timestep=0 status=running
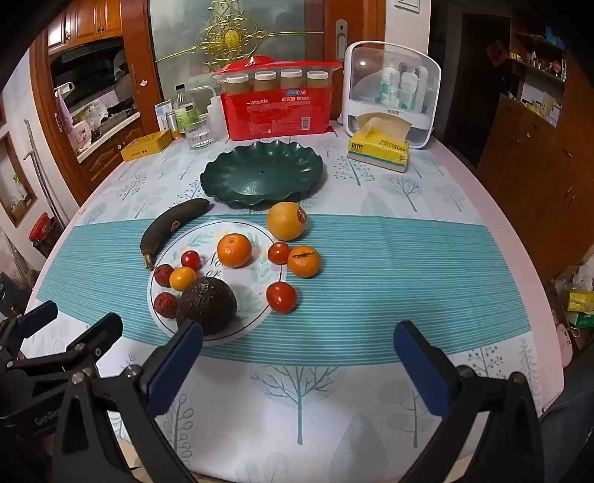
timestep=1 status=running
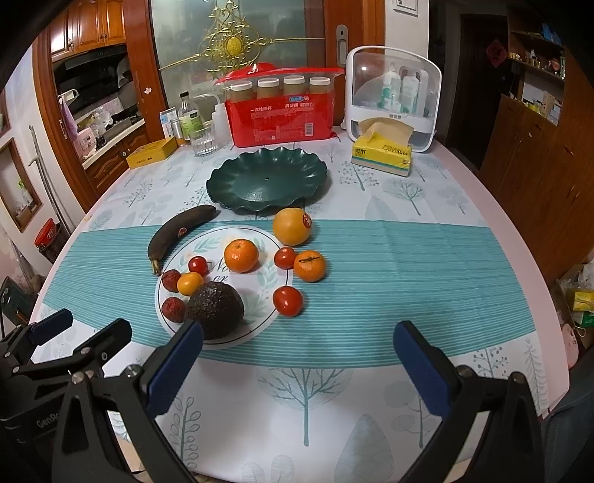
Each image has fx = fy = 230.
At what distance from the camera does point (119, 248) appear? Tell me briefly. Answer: Point (119, 248) sits about 13.8 in away.
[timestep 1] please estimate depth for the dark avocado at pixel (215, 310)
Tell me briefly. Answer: The dark avocado at pixel (215, 310) sits about 8.4 in away.
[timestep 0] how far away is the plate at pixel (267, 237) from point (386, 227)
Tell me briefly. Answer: 7.1 in
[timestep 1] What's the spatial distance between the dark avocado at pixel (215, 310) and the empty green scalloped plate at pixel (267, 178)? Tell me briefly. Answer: 12.4 in or so.
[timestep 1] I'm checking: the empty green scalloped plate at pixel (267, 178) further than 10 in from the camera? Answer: Yes
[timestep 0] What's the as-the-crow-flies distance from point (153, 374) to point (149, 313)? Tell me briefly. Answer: Somewhere around 9.4 in.
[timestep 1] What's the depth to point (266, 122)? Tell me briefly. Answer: Roughly 20.5 in.
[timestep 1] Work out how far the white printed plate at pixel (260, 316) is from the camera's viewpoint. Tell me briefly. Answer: Looks like 10.2 in.
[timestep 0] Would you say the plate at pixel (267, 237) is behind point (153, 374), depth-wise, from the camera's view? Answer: Yes
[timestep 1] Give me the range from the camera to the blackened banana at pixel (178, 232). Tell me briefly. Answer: Looks like 13.2 in.
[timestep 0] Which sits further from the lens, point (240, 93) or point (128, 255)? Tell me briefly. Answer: Point (240, 93) is farther.
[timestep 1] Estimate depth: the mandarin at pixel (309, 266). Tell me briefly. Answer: Around 10.4 in.
